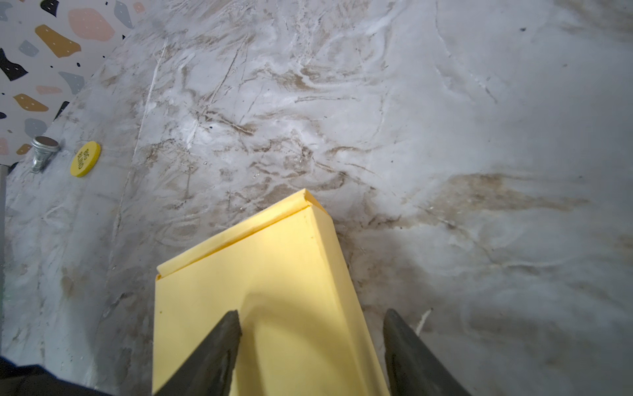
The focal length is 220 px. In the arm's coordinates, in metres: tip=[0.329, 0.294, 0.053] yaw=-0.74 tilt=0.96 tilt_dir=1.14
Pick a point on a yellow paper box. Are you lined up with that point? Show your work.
Yellow paper box: pixel (274, 274)
Going straight down, the gripper lands at: (308, 322)
Gap right in the image ≈ -0.014 m
Gap up in the image ≈ 0.018 m
Image right, in the arm's axes = (cos(yaw), sin(yaw)) = (cos(-0.74), sin(-0.74)) = (0.738, -0.674)
Image up, in the arm's axes = (-sin(yaw), cos(yaw)) = (0.674, 0.738)
Move = gap right × image right + gap up × image up = -0.014 × (0.738, -0.674) + 0.018 × (0.674, 0.738) = (0.002, 0.023) m
Target = tip + move = (0.329, 0.294) + (0.002, 0.023) = (0.331, 0.317) m
Distance to move = √(0.002² + 0.023²) = 0.023 m
Lined up (within 0.02 m)? 0.023 ≥ 0.02, so no
